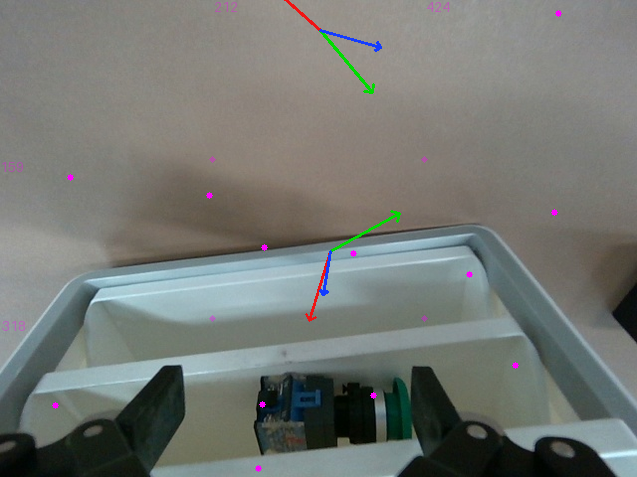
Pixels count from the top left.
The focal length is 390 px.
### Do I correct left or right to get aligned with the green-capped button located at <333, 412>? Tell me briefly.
Right, that's it.

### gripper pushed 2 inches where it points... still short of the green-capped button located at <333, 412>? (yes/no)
no

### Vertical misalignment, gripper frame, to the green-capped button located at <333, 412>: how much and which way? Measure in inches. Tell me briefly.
Target offset 1.0 inches down.

